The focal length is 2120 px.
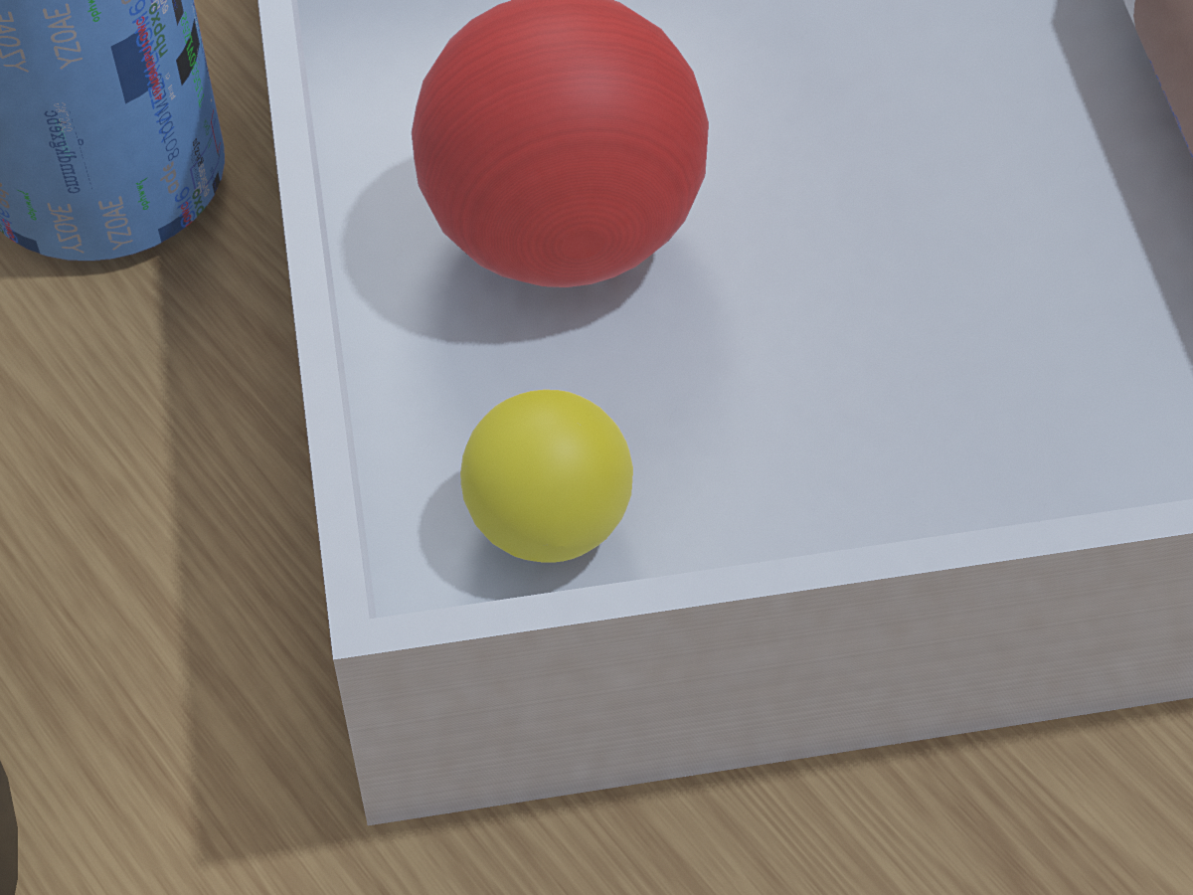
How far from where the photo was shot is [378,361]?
1.745 feet

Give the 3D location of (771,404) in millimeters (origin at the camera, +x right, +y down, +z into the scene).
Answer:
(43, -11, 525)

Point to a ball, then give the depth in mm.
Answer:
[547,475], 469 mm

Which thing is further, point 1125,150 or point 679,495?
point 1125,150

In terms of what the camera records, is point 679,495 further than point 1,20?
Yes

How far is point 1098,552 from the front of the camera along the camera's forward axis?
1.373ft

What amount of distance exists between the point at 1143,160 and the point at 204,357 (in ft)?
0.835

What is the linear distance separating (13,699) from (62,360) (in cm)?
9.6

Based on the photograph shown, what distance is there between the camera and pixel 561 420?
0.474 meters

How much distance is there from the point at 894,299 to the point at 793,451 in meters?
0.055

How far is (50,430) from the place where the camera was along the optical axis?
1.717ft

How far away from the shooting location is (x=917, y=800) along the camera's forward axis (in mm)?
468

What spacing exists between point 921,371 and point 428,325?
12.4 centimetres

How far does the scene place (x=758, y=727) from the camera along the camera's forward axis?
17.98 inches

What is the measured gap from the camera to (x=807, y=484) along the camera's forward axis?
0.511m

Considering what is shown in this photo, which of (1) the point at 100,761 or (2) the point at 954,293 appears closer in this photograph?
(1) the point at 100,761

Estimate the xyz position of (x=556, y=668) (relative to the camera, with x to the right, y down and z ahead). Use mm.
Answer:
(-8, 44, 420)

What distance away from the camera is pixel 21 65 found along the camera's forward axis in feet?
1.602
